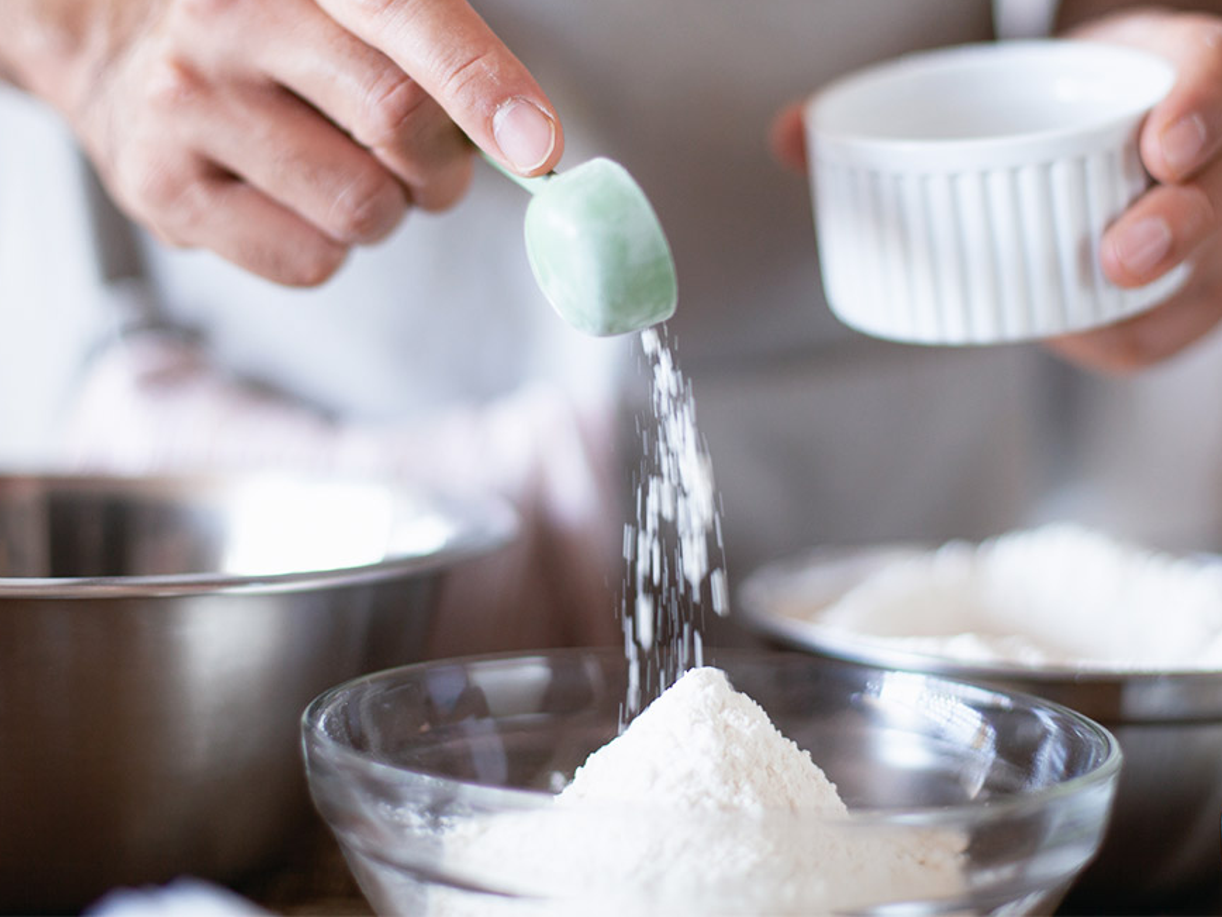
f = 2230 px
the surface at [86, 519]/the green ceramic spoon farther from lens: surface at [86, 519]
farther object (the surface at [155, 335] | the surface at [310, 50]): surface at [155, 335]
the white ceramic ramekin located at [981, 189] distance from viewpoint (cm): 54
the surface at [760, 316] depth from viewpoint (cm): 72
